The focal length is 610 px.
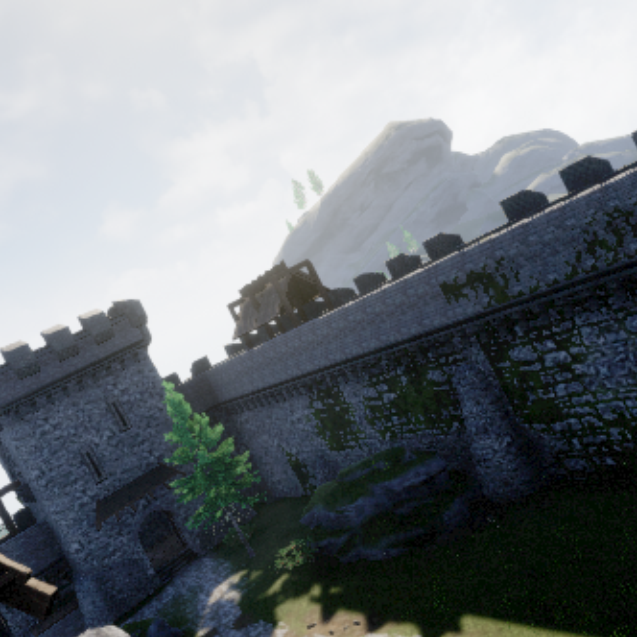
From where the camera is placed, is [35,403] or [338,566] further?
[35,403]

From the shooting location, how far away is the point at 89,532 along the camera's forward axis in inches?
1438

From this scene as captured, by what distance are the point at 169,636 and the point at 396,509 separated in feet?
38.2

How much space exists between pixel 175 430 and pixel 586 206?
2271 centimetres

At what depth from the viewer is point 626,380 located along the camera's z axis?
2187 cm

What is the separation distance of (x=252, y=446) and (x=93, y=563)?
13487 millimetres

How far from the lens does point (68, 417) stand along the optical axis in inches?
1479

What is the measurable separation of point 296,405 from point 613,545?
2182 centimetres

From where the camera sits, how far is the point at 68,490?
120 feet

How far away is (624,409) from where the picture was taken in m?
22.4

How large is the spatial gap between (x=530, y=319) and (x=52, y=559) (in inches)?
1269

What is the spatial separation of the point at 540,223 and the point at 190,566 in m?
29.9

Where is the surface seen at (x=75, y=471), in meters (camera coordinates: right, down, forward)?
(-14.87, 9.40, 37.00)

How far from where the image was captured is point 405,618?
2126 centimetres

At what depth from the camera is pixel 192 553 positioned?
39.9 m

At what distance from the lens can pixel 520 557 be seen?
70.3ft

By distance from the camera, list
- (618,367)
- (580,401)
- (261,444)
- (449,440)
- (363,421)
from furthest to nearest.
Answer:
(261,444) → (363,421) → (449,440) → (580,401) → (618,367)

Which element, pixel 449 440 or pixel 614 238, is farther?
pixel 449 440

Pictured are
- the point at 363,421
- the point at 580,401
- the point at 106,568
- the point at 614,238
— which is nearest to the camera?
the point at 614,238

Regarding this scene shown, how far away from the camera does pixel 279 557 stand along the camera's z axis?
3194 centimetres

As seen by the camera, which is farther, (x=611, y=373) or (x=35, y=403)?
(x=35, y=403)

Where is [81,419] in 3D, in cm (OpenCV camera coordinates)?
(-1488, 639, 3796)

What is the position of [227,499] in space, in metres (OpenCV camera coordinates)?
(-4.89, 9.72, 32.44)
